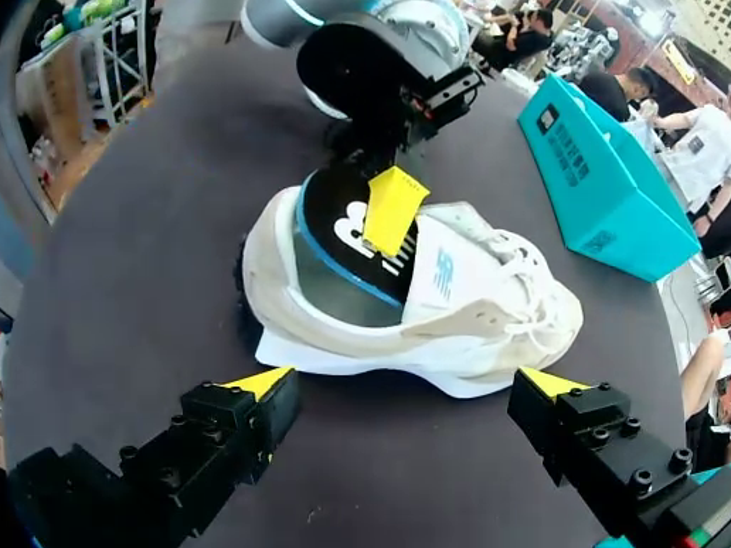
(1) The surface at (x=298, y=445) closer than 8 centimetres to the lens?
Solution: No
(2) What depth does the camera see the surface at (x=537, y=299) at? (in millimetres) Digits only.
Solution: 185
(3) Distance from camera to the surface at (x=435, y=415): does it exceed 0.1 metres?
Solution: Yes
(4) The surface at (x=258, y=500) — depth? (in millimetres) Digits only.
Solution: 153
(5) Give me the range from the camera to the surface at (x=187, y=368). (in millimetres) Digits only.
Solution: 185
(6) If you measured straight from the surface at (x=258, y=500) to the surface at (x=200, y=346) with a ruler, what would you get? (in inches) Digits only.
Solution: 4.7
